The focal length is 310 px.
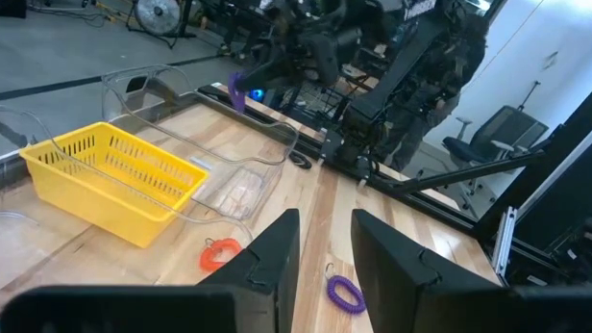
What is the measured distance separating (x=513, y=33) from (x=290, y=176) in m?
4.332

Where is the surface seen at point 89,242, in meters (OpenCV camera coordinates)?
(-0.206, 0.076, 0.310)

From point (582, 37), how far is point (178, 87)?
4.693 meters

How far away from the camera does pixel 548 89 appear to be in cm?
371.0

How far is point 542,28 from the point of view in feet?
11.705

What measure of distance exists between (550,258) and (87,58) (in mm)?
3310

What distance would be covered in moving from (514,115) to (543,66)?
0.783 metres

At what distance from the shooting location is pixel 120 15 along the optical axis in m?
3.772

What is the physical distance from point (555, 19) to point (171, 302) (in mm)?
4878

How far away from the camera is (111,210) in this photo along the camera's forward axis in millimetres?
306

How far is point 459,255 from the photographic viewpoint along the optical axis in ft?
2.043

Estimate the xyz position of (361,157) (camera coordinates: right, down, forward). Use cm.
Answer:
(15.6, -2.2, 73.6)

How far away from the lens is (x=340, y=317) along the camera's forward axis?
0.365 m

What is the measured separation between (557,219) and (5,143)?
12.274ft

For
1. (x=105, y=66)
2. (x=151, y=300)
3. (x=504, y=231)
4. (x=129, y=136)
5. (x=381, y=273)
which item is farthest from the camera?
(x=105, y=66)

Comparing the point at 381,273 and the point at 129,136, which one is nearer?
the point at 381,273

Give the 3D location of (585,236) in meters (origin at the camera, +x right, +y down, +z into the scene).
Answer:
(0.679, 0.163, 0.712)

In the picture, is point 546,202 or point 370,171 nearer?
point 370,171

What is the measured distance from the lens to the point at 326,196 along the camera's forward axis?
1.957ft

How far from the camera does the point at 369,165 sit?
28.69 inches

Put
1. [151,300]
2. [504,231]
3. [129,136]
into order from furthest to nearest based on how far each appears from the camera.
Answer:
[504,231] → [129,136] → [151,300]

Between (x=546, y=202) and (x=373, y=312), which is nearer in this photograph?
(x=373, y=312)

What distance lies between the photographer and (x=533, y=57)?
3678mm
